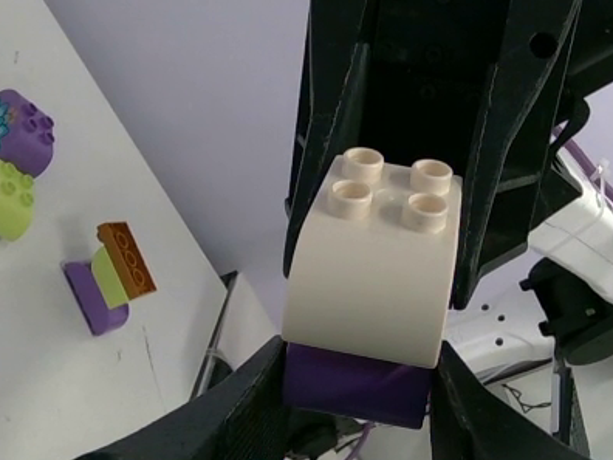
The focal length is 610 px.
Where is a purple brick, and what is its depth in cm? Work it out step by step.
Location: (104, 319)
Opposite edges: (81, 262), (114, 328)
Size in the image = √((114 − 81)² + (328 − 262)²) = 74 px
True size ≈ 5.9 cm
Distance from the camera = focal length × true size / size in the image = 610 × 5.9 / 74 = 48.6 cm
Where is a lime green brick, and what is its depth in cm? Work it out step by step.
Location: (2, 191)
Opposite edges: (1, 235), (5, 161)
Size in the image = √((5 − 1)² + (235 − 161)²) = 74 px
True size ≈ 5.2 cm
Distance from the camera = focal length × true size / size in the image = 610 × 5.2 / 74 = 42.9 cm
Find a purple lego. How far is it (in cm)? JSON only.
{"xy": [16, 133], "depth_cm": 42.0}
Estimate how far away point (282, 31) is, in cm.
69.0
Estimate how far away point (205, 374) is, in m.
0.635
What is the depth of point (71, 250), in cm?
50.2
